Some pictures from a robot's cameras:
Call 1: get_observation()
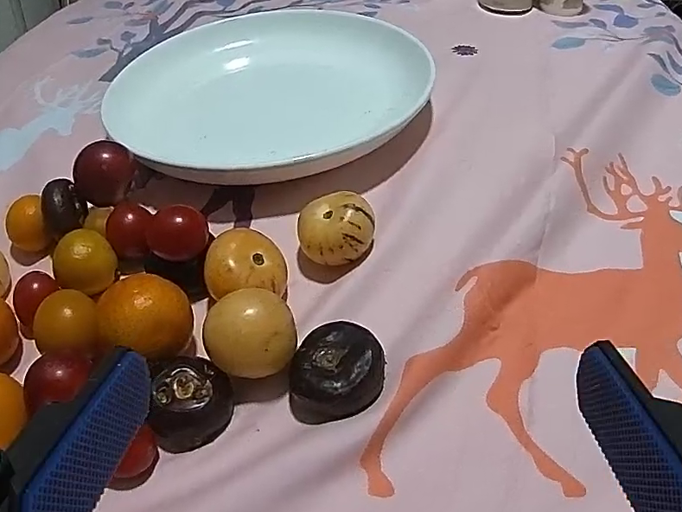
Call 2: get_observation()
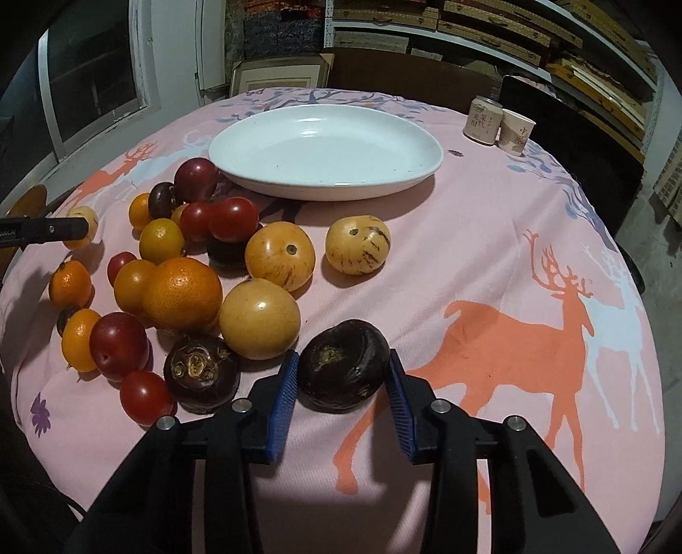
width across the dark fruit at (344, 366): 4.5 centimetres
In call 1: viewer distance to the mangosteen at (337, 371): 21.2 centimetres
